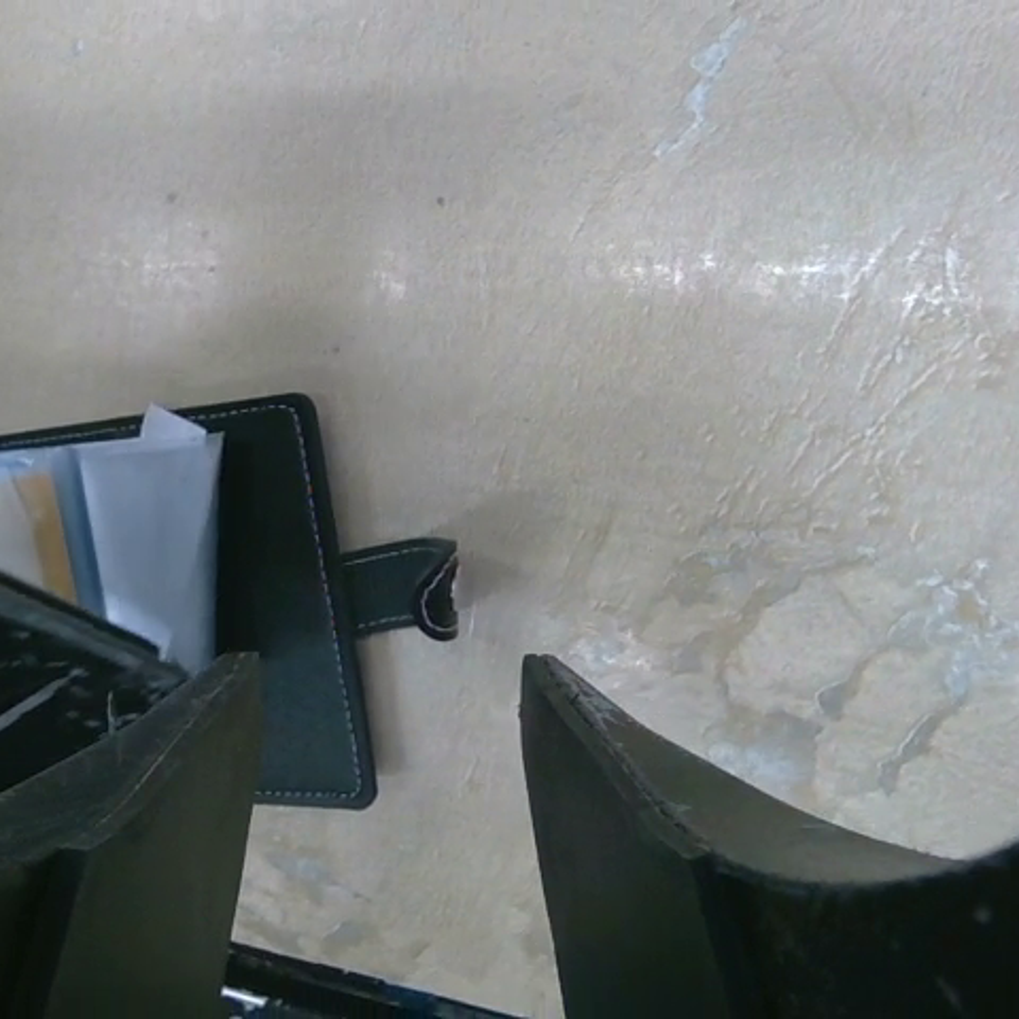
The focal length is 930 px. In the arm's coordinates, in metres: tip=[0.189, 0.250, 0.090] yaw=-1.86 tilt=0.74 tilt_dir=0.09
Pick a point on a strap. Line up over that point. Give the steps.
Strap: pixel (404, 572)
Spot straight below the gripper: (494, 587)
Error right in the picture ~ -0.021 m
Error up in the picture ~ 0.003 m
Picture right, in the arm's axes = (cos(yaw), sin(yaw)) = (cos(-1.86), sin(-1.86)) = (-0.285, -0.958)
Picture up, in the arm's axes = (-sin(yaw), cos(yaw)) = (0.958, -0.285)
Move = error right * picture right + error up * picture up = -0.021 * (-0.285, -0.958) + 0.003 * (0.958, -0.285) = (0.009, 0.019) m
New position = tip + move = (0.189, 0.250) + (0.009, 0.019) = (0.198, 0.269) m
Distance to move = sqrt(0.009**2 + 0.019**2) = 0.021 m
Already lined up (within 0.02 m)? 0.021 >= 0.02, so no
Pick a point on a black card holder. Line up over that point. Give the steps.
Black card holder: pixel (304, 599)
Spot straight below the gripper: (494, 587)
Error right in the picture ~ -0.045 m
Error up in the picture ~ -0.004 m
Picture right, in the arm's axes = (cos(yaw), sin(yaw)) = (cos(-1.86), sin(-1.86)) = (-0.285, -0.958)
Picture up, in the arm's axes = (-sin(yaw), cos(yaw)) = (0.958, -0.285)
Move = error right * picture right + error up * picture up = -0.045 * (-0.285, -0.958) + (-0.004) * (0.958, -0.285) = (0.009, 0.044) m
New position = tip + move = (0.189, 0.250) + (0.009, 0.044) = (0.198, 0.294) m
Distance to move = sqrt(0.009**2 + 0.044**2) = 0.045 m
Already lined up (within 0.02 m)? 0.045 >= 0.02, so no
